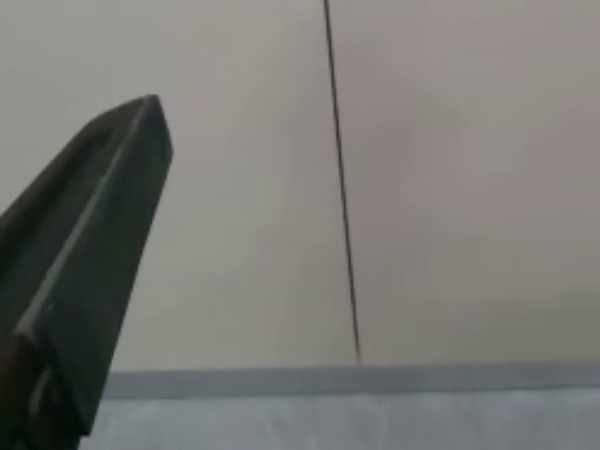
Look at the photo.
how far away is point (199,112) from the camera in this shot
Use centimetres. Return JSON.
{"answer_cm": 59}

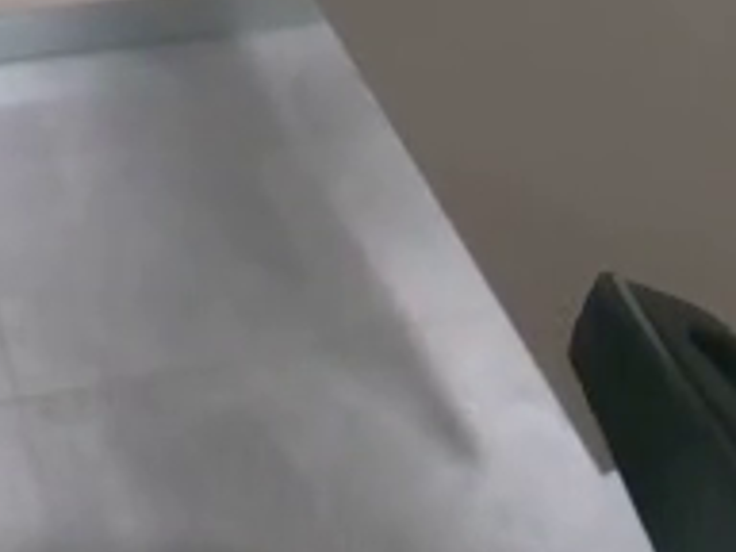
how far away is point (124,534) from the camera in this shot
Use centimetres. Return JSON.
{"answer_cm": 82}

